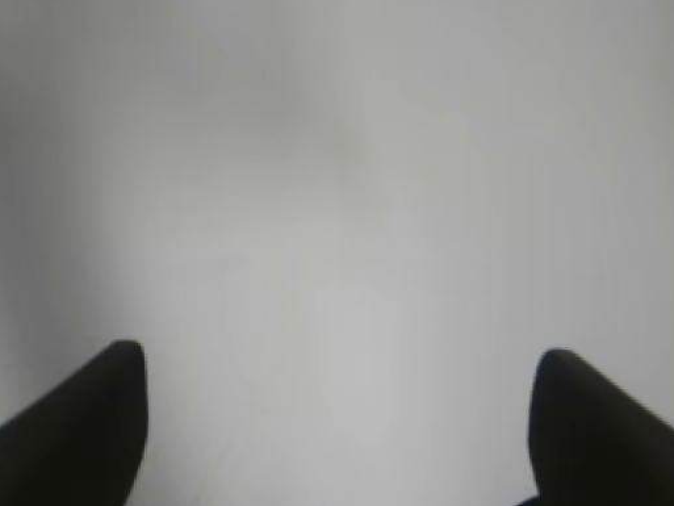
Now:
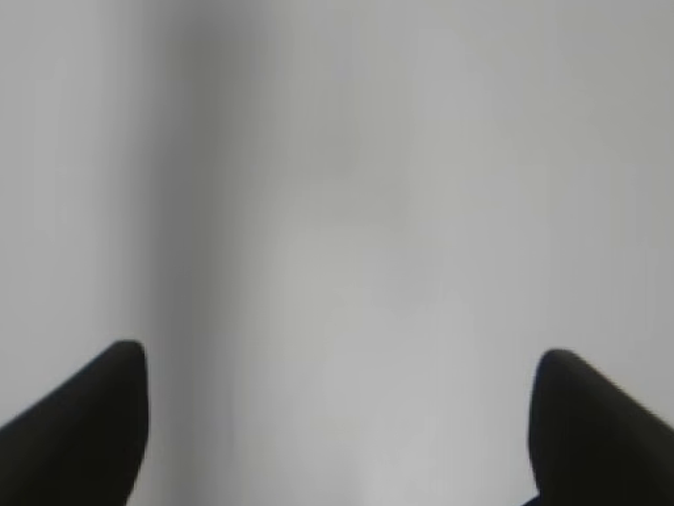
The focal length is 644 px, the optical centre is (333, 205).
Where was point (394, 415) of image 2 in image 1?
[347, 455]
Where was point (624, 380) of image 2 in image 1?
[598, 359]
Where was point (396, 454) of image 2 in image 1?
[356, 495]
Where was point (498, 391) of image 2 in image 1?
[460, 401]
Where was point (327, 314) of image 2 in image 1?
[246, 362]
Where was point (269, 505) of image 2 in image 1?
out of view
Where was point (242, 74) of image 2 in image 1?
[64, 84]
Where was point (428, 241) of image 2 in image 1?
[351, 250]
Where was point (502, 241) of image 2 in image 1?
[438, 231]
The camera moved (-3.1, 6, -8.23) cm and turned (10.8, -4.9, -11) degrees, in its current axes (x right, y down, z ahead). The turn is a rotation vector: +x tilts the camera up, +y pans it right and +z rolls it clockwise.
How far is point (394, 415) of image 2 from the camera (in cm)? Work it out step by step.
Same point in image 1: (347, 455)
Lens distortion: small
Corrected for the turn = (347, 455) rotated by (-10.8, 4.9, 11) degrees = (341, 611)
Parallax in y = 611 − 415 = 196 px
Pixels from centre = 611 − 205 = 406 px
Depth = (focal length × move down − pixels from centre × move ahead) ÷ parallax = (644 × 6 − 406 × (-8.23)) ÷ 196 = (3864 − (-3341.38)) ÷ 196 = 7205.38 ÷ 196 = 36.8 cm
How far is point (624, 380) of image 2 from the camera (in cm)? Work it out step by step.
Same point in image 1: (598, 359)
Lens distortion: small
Corrected for the turn = (598, 359) rotated by (-10.8, 4.9, 11) degrees = (637, 565)
Parallax in y = 565 − 380 = 185 px
Pixels from centre = 565 − 205 = 360 px
Depth = (focal length × move down − pixels from centre × move ahead) ÷ parallax = (644 × 6 − 360 × (-8.23)) ÷ 185 = (3864 − (-2962.8)) ÷ 185 = 6826.8 ÷ 185 = 36.9 cm
